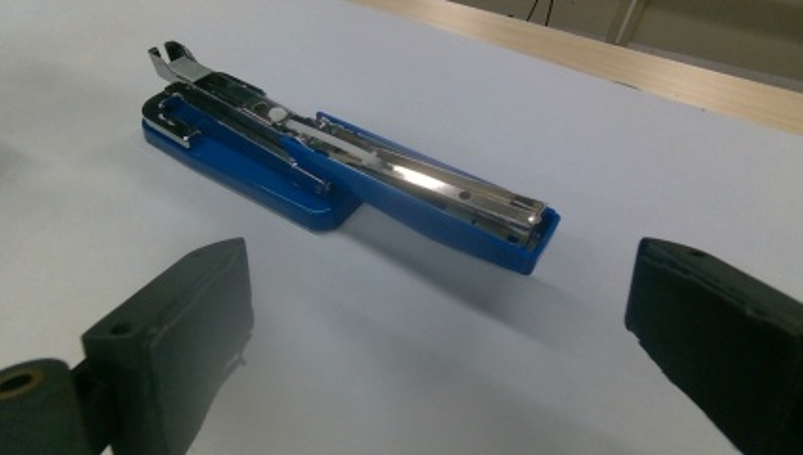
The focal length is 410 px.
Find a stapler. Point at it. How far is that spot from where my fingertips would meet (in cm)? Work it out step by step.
Where the fingertips would meet: at (433, 250), depth ≈ 11.2 cm
Stapler: at (349, 175), depth ≈ 16.2 cm
Forward = object depth − fingertip depth = 16.2 − 11.2 = 5.0 cm
Right of the fingertips ≈ -2.9 cm
Down from the fingertips ≈ -2.7 cm
Distance = √(forward² + right² + down²) = √(5.0² + (-2.9)² + (-2.7)²) = 6.4 cm
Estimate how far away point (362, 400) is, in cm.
13.4
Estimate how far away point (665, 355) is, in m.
0.083
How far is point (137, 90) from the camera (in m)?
0.252
